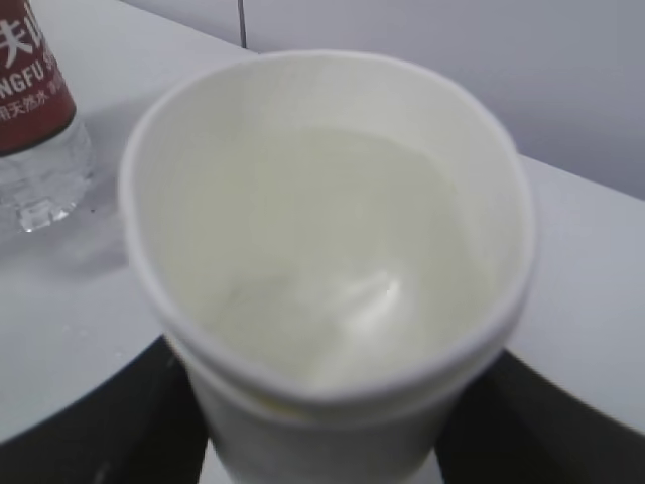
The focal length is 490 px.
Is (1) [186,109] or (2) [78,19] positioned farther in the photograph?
(2) [78,19]

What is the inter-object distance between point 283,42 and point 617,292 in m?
0.332

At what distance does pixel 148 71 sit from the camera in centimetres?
40.7

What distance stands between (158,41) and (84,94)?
10.9 cm

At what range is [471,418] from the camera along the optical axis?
0.085m

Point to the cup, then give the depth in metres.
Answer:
(333, 262), 0.138 metres

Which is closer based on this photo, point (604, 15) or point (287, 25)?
point (604, 15)

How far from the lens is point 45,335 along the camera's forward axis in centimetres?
20.9

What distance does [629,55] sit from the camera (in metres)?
0.285

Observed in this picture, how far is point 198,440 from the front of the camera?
0.098 metres

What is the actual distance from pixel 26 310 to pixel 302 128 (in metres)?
0.176

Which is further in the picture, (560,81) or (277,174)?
(560,81)

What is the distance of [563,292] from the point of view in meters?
0.225

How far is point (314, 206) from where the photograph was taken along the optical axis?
12.7 cm

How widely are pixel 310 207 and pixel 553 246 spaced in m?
0.171

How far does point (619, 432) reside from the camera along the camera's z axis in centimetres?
6.7

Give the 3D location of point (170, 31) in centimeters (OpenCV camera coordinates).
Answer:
(-14.6, -18.2, 47.3)

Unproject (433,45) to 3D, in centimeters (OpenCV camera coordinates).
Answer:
(7.8, -12.6, 35.4)
